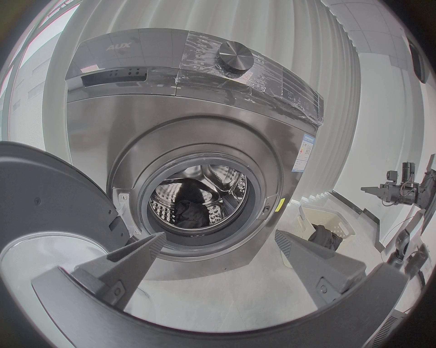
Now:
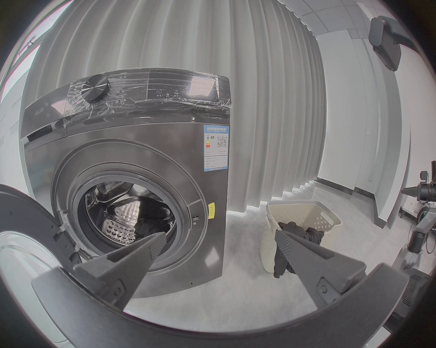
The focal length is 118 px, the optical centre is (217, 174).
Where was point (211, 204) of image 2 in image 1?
[282, 199]
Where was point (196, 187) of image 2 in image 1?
[281, 183]
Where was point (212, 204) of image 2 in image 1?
[283, 199]
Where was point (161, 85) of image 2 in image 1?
[290, 87]
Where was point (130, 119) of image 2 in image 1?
[262, 108]
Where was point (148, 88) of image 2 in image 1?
[282, 86]
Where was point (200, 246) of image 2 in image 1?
[255, 235]
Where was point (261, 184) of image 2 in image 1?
hidden
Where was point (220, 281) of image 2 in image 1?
[246, 269]
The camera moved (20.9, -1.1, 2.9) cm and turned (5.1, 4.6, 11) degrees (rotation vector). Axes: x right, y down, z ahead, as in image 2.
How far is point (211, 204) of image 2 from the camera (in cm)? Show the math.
In image 1: (282, 199)
Lens distortion: too large to triangulate
Depth ≈ 32.1 cm
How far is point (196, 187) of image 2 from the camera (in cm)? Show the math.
In image 1: (281, 183)
Lens distortion: too large to triangulate
Depth ≈ 29.1 cm
